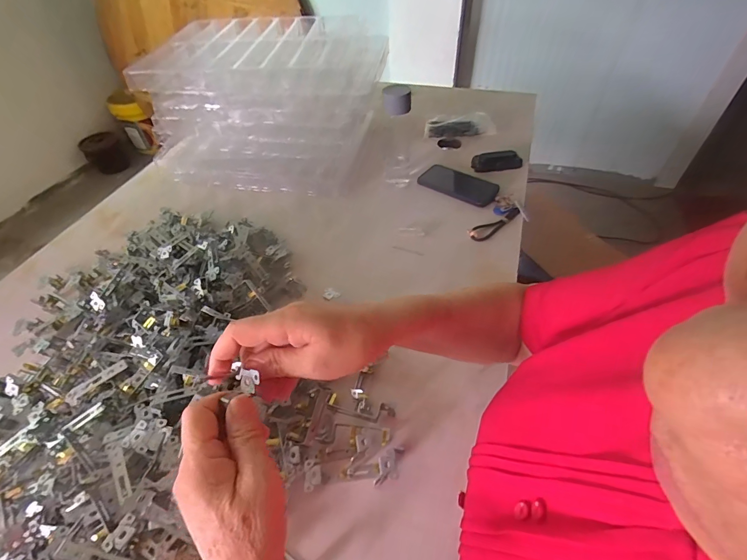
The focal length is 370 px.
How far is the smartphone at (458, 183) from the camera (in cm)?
80.7
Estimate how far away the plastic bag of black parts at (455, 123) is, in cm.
96.8
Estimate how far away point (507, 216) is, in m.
0.710
